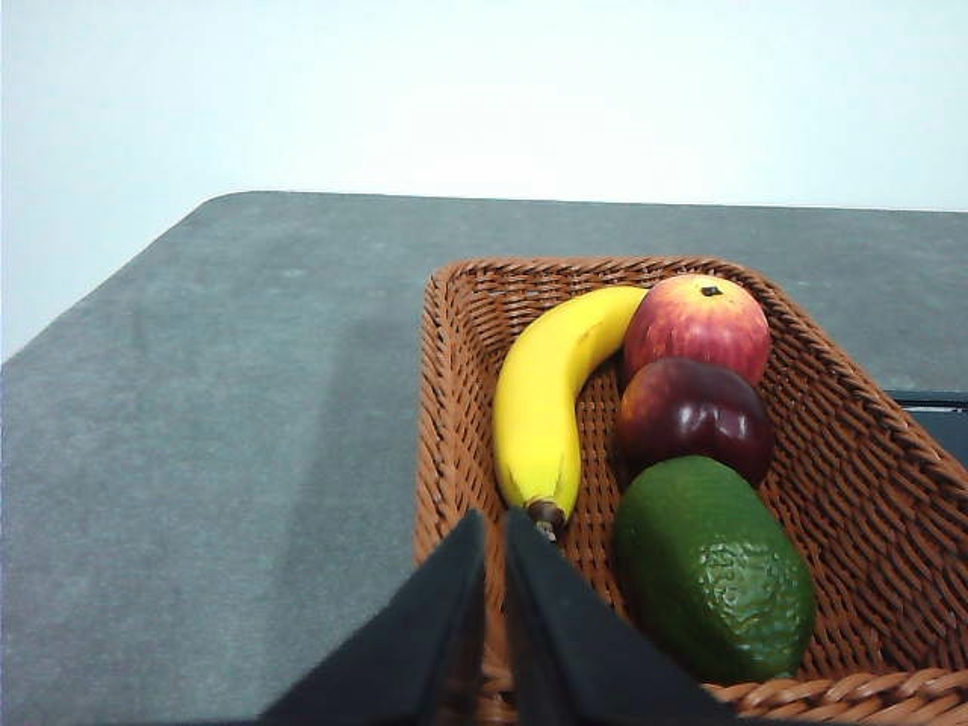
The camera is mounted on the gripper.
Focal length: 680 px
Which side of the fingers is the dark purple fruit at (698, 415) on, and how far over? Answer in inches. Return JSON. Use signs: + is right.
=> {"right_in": 3.2}
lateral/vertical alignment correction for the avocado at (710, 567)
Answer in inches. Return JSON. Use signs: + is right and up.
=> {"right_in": 2.6, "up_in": -2.5}
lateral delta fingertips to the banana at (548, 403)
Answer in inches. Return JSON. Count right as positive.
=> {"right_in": 0.9}
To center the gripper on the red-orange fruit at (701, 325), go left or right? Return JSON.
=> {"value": "right"}
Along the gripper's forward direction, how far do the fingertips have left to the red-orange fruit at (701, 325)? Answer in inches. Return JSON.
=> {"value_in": 8.1}
